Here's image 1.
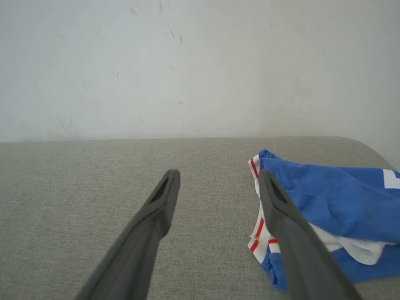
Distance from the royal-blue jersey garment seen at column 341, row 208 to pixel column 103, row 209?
Best guess: 30.5 centimetres.
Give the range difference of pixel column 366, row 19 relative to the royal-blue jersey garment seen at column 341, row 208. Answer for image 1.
Looks like 18.1 centimetres.
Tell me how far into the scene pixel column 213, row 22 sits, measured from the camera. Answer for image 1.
Roughly 45.3 centimetres from the viewpoint.
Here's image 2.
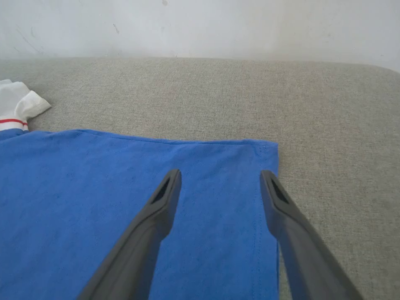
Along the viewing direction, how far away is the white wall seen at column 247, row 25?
It's 39.4 centimetres away.
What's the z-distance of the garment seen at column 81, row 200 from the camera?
Estimated at 20.4 centimetres.
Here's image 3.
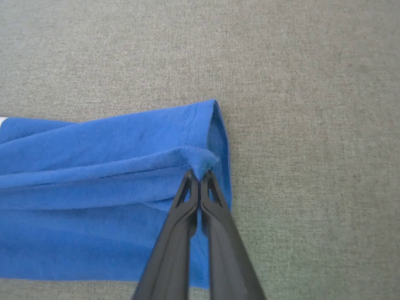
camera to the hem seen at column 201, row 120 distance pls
Roughly 13.7 centimetres.
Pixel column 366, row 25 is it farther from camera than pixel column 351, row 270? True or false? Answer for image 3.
true
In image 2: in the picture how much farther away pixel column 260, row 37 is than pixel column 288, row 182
That's about 21.8 centimetres.
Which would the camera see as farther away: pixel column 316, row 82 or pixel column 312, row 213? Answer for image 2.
I'd go with pixel column 316, row 82.
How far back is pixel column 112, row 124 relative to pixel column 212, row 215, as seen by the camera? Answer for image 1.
My estimate is 37.4 centimetres.
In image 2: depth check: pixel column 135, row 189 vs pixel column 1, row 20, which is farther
Pixel column 1, row 20 is further.
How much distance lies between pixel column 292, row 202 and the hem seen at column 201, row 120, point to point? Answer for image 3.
They're about 8.1 centimetres apart.
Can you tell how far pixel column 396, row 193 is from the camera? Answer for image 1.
About 24.4 centimetres from the camera.
